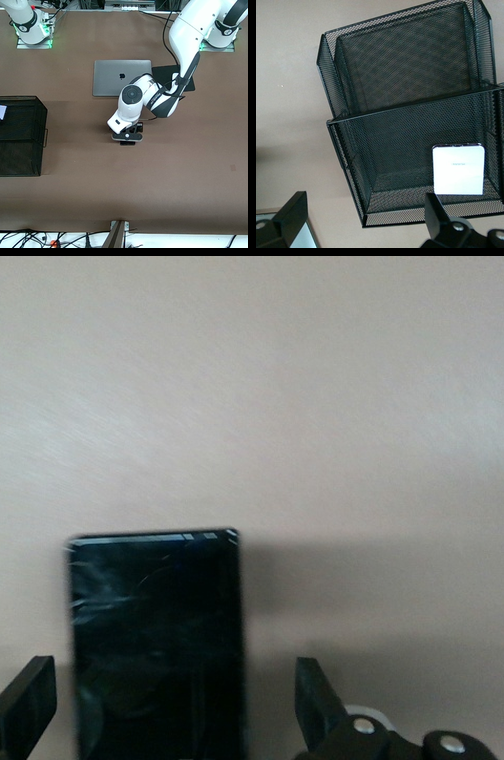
sideways + vertical offset from gripper axis to the long black phone at 158,639
0.005 m to the left / 0.021 m up.
